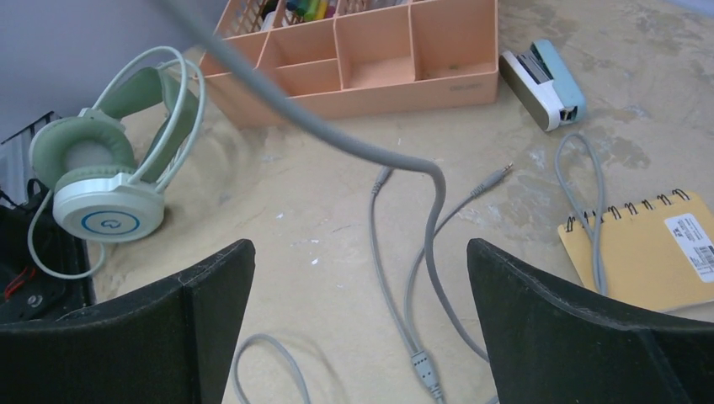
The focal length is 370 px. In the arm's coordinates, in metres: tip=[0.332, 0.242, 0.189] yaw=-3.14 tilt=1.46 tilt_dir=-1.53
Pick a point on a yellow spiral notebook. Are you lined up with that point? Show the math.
Yellow spiral notebook: at (647, 248)
Spot straight below the gripper: (422, 340)
Offset right in the picture ≈ 0.178 m
Offset up in the picture ≈ 0.054 m
Picture right, in the arm's axes = (cos(yaw), sin(yaw)) = (cos(-3.14), sin(-3.14)) = (-1.000, -0.002)
Picture up, in the arm's axes = (-sin(yaw), cos(yaw)) = (0.002, -1.000)
Move = offset right × picture right + offset up × picture up = 0.178 × (-1.000, -0.002) + 0.054 × (0.002, -1.000) = (-0.178, -0.054) m
New position = tip + move = (0.332, 0.242) + (-0.178, -0.054) = (0.154, 0.188) m
Length of the move = √((-0.178)² + (-0.054)²) = 0.186 m
Lined up (within 0.02 m)? 0.186 ≥ 0.02, so no
